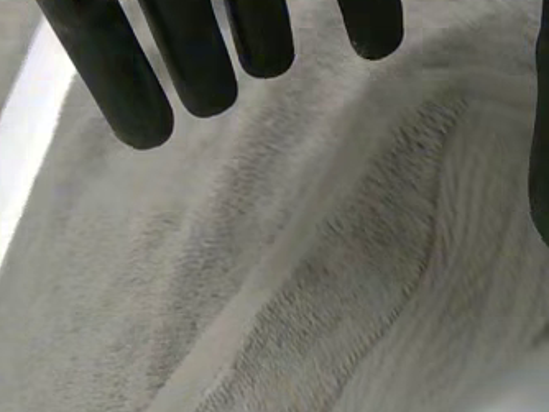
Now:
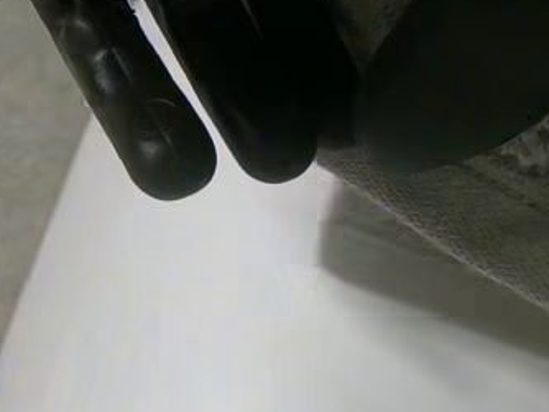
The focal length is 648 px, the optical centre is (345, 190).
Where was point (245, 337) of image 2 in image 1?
out of view
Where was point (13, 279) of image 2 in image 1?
out of view
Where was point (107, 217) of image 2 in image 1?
out of view
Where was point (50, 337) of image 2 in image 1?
out of view
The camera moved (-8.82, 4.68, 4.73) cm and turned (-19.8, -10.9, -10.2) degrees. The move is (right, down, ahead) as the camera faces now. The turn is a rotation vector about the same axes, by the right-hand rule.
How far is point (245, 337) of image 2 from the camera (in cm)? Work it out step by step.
In image 1: out of view, so can't triangulate
Estimated depth ≈ 27.3 cm
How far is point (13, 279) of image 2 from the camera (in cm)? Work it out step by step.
In image 1: out of view, so can't triangulate
Estimated depth ≈ 56.5 cm
